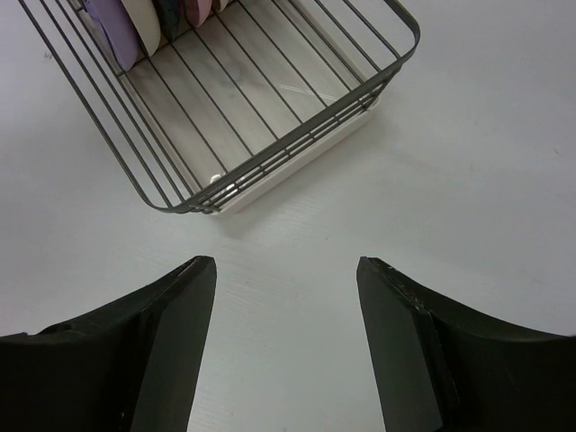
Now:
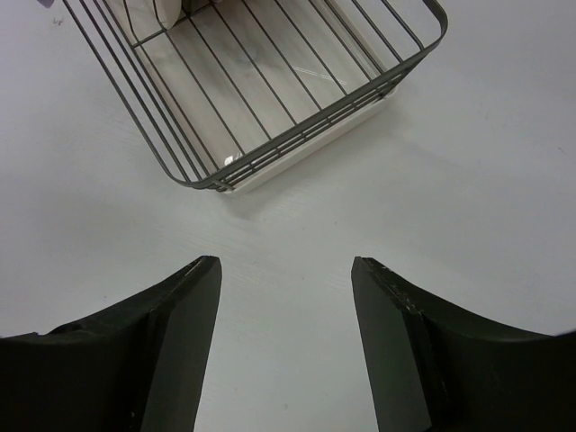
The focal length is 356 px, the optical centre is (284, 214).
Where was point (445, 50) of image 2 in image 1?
[426, 58]
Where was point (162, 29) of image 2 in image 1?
[145, 56]
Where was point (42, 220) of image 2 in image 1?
[33, 253]
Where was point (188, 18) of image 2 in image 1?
[170, 44]
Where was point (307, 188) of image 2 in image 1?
[296, 204]
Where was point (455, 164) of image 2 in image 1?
[445, 170]
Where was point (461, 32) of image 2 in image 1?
[440, 39]
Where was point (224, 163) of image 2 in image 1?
[211, 184]
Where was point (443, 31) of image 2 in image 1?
[416, 41]
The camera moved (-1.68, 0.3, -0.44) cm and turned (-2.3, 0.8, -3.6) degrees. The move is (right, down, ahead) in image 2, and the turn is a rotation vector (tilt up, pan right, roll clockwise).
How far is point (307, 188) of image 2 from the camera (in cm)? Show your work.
In image 1: (296, 204)
Lens distortion: small
With the camera's turn undone = (296, 204) rotated by (2.3, -0.8, 3.6) degrees = (292, 190)
Shift in x = 292 − 307 = -15 px
Pixels from centre = 292 − 284 = 8 px
Depth = (focal length × move right − pixels from centre × move ahead) / shift = (356 × (-1.68) − 8 × (-0.44)) / (-15) = (-598.08 − (-3.52)) / (-15) = -594.56 / (-15) = 39.6 cm
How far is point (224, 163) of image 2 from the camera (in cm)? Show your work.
In image 1: (211, 184)
Lens distortion: small
With the camera's turn undone = (211, 184) rotated by (2.3, -0.8, 3.6) degrees = (208, 165)
Shift in x = 208 − 224 = -16 px
Pixels from centre = 208 − 284 = -76 px
Depth = (focal length × move right − pixels from centre × move ahead) / shift = (356 × (-1.68) − (-76) × (-0.44)) / (-16) = (-598.08 − 33.44) / (-16) = -631.52 / (-16) = 39.5 cm
